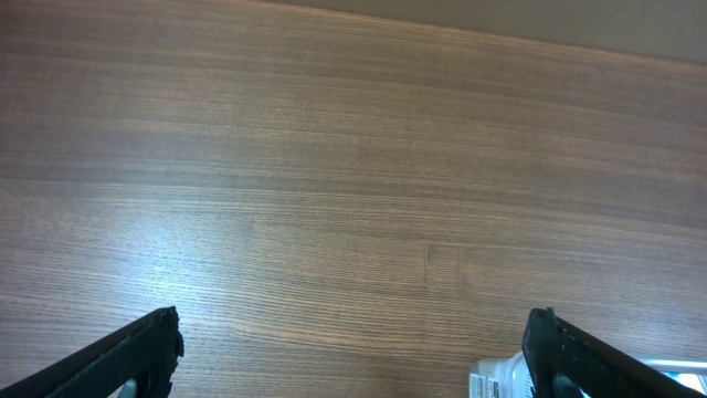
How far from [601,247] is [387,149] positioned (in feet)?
0.766

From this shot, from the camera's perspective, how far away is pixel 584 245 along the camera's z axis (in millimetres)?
350

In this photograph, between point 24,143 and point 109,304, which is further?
point 24,143

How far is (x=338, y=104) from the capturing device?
39.2 cm

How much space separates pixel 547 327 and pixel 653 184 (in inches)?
16.20

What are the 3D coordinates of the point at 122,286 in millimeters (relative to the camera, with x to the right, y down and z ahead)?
(-198, 74, 303)

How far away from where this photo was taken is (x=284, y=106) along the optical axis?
385mm

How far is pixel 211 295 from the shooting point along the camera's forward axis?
0.306 metres

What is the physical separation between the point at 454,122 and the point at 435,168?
6.4cm

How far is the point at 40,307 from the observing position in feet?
0.958

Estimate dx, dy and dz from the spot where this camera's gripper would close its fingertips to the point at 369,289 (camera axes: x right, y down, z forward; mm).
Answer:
(15, 45, 223)

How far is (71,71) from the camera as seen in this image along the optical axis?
1.257 feet

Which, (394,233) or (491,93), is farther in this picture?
(491,93)

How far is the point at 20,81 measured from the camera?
1.225 feet

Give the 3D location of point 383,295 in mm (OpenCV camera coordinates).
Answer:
(26, 85, 317)

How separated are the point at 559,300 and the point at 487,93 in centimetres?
23.4

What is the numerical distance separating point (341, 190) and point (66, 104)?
11.79 inches

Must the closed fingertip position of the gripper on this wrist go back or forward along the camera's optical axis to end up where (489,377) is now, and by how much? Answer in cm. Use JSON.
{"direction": "forward", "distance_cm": 16.1}

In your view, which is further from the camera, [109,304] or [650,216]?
[650,216]

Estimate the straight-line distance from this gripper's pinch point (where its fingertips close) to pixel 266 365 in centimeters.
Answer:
22.9

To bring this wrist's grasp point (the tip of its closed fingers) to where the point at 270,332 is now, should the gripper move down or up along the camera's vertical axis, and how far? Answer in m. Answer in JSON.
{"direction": "down", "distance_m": 0.077}

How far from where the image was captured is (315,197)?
1.143 ft

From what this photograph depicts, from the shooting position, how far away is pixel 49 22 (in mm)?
406

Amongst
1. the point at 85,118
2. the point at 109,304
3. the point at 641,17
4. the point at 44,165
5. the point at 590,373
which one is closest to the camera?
the point at 590,373

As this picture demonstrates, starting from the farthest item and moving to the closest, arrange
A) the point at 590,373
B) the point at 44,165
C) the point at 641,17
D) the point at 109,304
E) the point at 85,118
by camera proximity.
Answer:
the point at 641,17
the point at 85,118
the point at 44,165
the point at 109,304
the point at 590,373

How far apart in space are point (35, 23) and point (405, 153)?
0.443 meters

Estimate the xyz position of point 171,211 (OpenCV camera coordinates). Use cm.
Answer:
(-16.9, 1.1, 33.2)
